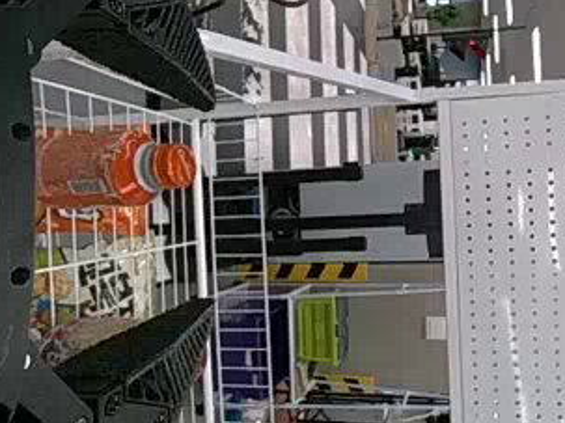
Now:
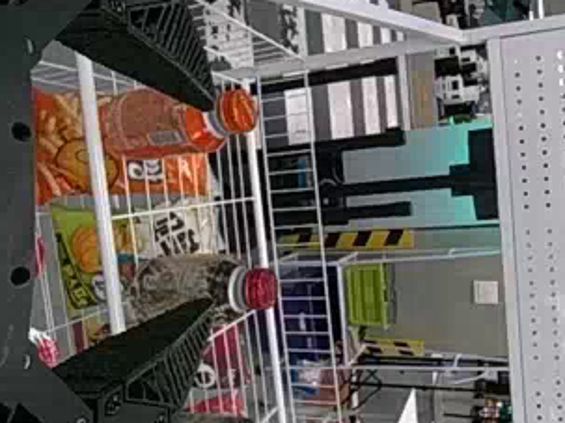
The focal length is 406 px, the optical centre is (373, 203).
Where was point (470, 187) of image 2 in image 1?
[424, 226]
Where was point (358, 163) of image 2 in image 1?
[315, 195]
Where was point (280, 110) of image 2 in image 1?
[238, 135]
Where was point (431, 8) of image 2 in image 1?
[394, 45]
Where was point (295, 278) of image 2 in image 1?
[244, 309]
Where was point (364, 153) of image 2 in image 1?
[321, 186]
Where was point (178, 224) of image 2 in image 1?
[110, 267]
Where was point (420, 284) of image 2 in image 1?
[372, 318]
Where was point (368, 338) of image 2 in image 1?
[317, 374]
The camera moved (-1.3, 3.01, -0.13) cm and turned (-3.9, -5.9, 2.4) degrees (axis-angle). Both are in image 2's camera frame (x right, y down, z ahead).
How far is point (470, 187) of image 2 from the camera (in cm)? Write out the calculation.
Same point in image 1: (424, 226)
Lens distortion: small
Corrected for the turn = (424, 226) rotated by (3.9, 5.9, -2.4) degrees = (467, 195)
Shift in y = 195 - 187 = 8 px, too small to triangulate
Estimated depth ~ 139.4 cm
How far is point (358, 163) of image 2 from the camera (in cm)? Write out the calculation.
Same point in image 1: (315, 195)
Lens distortion: small
Corrected for the turn = (315, 195) rotated by (3.9, 5.9, -2.4) degrees = (356, 169)
Shift in y = 169 - 163 = 6 px, too small to triangulate
Estimated depth ~ 238.8 cm
